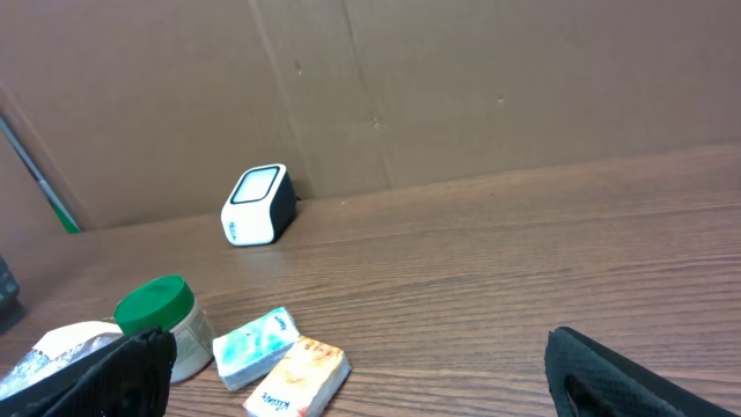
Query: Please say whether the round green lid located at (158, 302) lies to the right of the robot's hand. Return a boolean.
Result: false
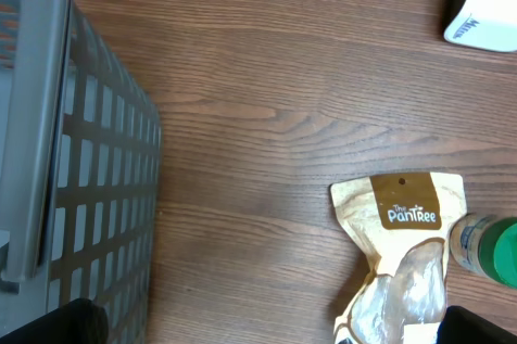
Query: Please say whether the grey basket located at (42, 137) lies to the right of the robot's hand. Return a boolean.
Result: false
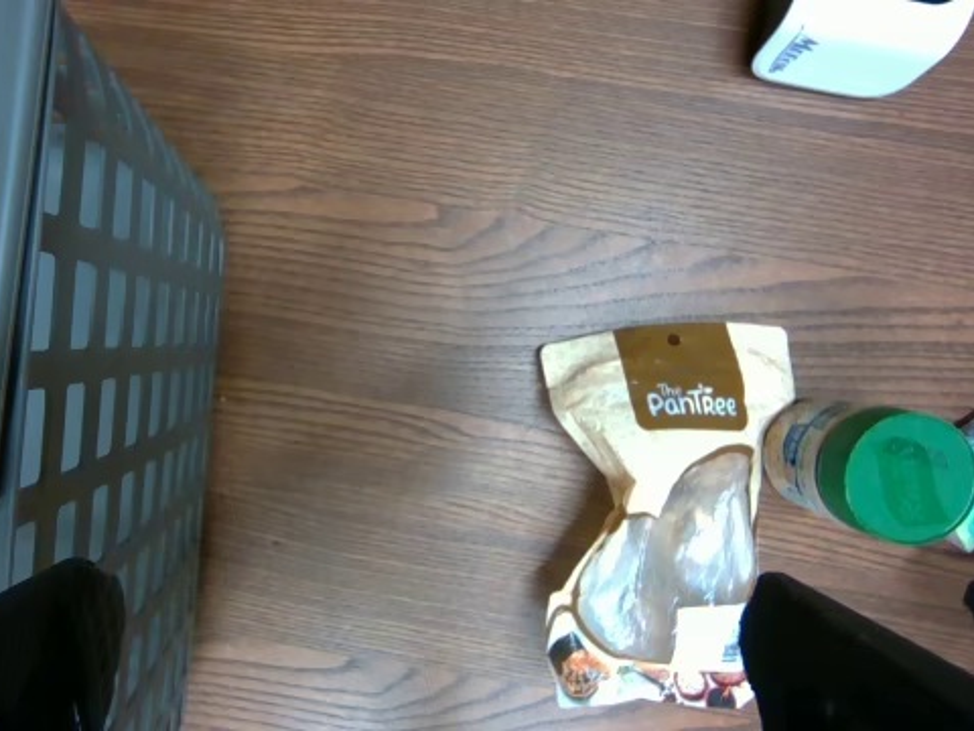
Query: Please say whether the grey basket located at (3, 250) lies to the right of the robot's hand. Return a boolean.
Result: false
